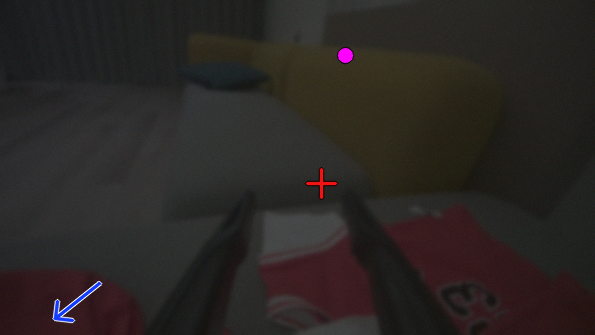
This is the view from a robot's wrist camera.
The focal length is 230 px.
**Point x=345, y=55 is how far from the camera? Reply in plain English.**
36.4 inches, roughly.

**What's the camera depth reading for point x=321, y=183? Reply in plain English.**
Somewhere near 23.9 inches.

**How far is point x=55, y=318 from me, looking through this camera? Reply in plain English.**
Maybe 7.1 inches.

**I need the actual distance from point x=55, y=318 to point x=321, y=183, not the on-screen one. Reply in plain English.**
That's roughly 20.4 inches.

